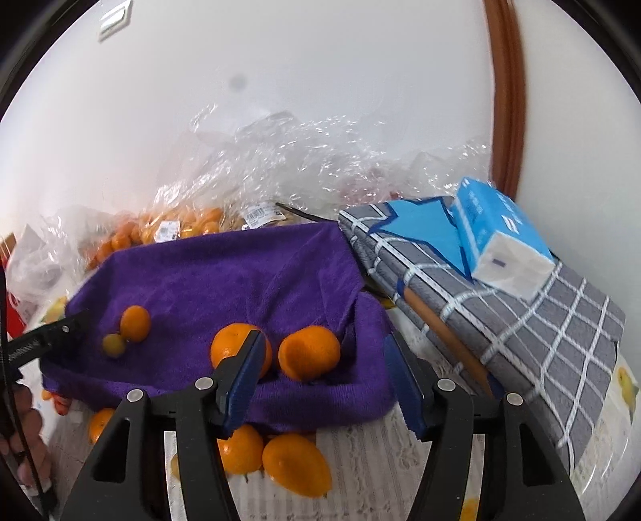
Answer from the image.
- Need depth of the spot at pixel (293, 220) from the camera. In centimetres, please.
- approx. 31.5 cm
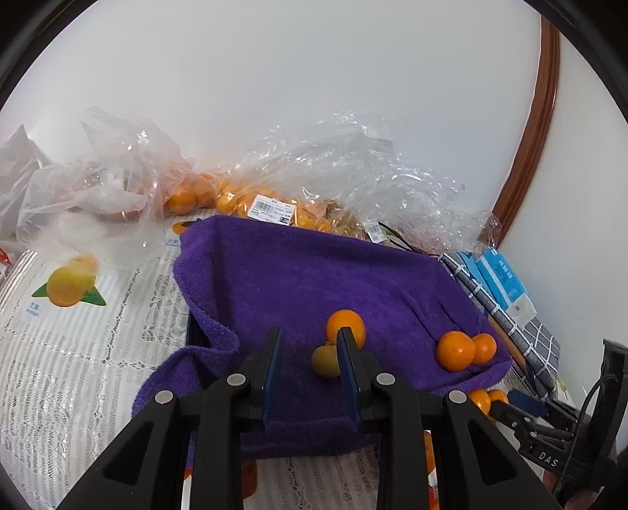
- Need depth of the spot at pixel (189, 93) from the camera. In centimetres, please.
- approx. 26.0 cm
